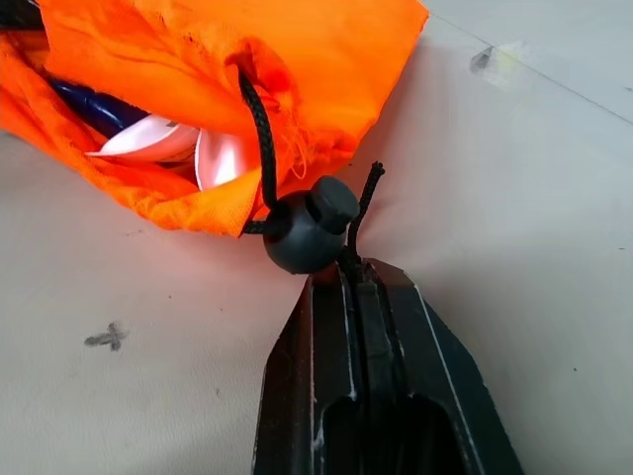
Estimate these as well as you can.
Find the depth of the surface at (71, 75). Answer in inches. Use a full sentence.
From where the picture was taken, the surface at (71, 75) is about 4.3 in away.
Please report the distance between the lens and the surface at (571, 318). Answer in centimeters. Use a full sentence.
The estimated depth of the surface at (571, 318) from the camera is 9.6 cm.
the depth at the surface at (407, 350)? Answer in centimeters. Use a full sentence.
From the viewpoint of this photo, the surface at (407, 350) is 6.3 cm away.
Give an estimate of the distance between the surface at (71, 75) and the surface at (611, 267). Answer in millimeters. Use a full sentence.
In the real scene, the surface at (71, 75) and the surface at (611, 267) are separated by 159 mm, point to point.
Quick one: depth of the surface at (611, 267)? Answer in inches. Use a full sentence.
The camera sees the surface at (611, 267) at a depth of 4.2 in.
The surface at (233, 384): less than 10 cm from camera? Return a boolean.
true
